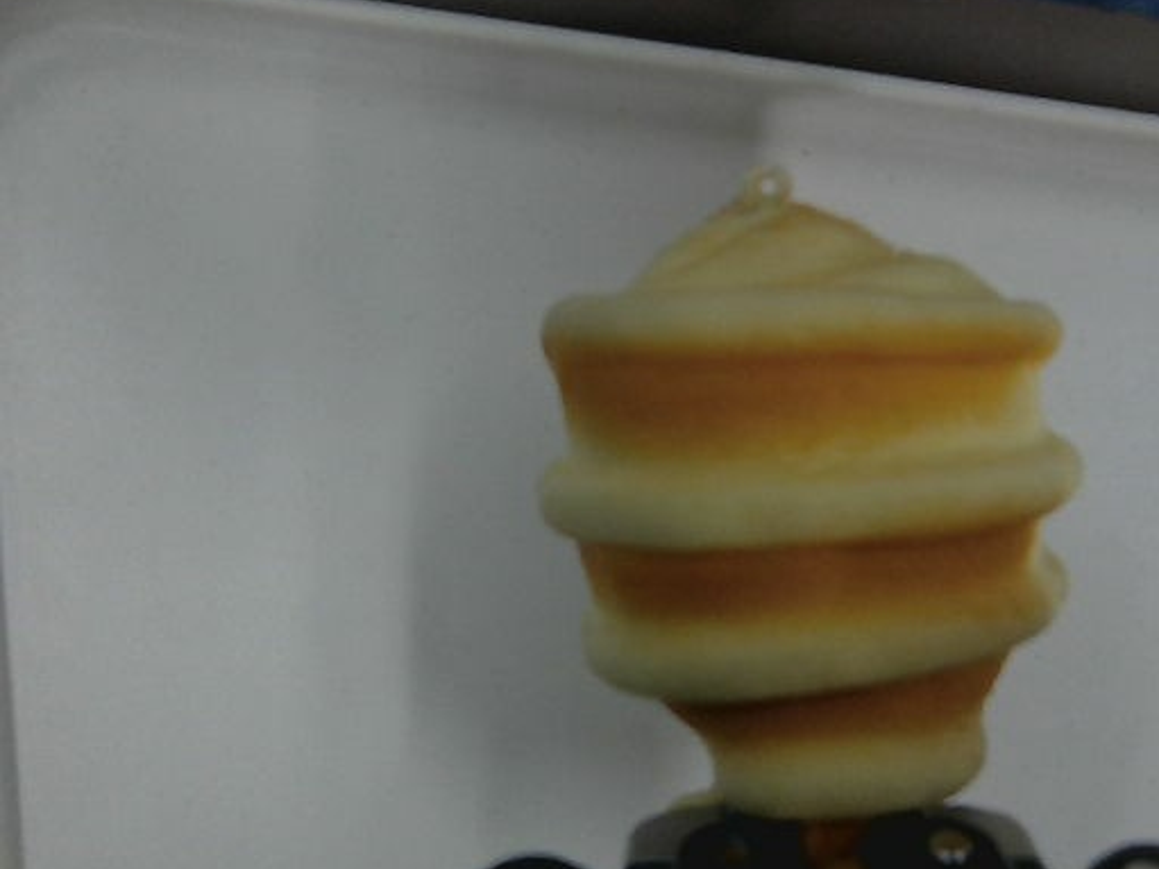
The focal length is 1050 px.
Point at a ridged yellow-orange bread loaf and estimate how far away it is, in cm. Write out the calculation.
Location: (804, 486)
Edges: (804, 815), (813, 209)
Size in pixels = √((813 − 804)² + (815 − 209)²) = 606 px
True size ≈ 6.6 cm
Distance = focal length × true size ÷ size in pixels = 1050 × 6.6 ÷ 606 = 11.4 cm
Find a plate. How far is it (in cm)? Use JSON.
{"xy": [300, 218], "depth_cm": 18.0}
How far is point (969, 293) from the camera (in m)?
0.121
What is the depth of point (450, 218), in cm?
18.0
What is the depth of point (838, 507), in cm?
10.5
